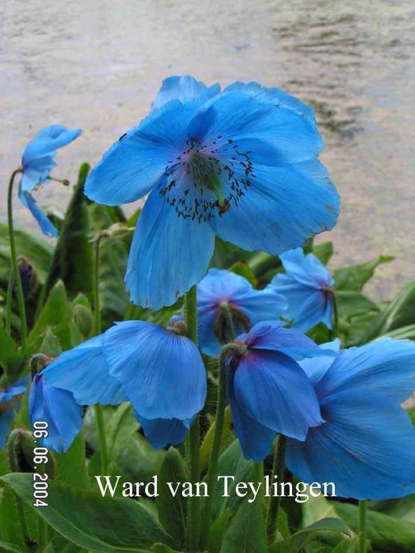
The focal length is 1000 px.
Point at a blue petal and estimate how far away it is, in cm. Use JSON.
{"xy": [256, 130], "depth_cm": 42.3}
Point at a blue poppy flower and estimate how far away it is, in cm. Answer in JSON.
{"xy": [215, 182], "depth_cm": 44.3}
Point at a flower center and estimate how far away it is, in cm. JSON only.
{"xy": [206, 178], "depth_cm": 44.7}
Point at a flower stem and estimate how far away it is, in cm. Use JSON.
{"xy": [194, 430], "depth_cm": 46.2}
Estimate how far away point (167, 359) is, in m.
0.428
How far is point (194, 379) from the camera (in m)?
0.428
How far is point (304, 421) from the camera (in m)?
0.426
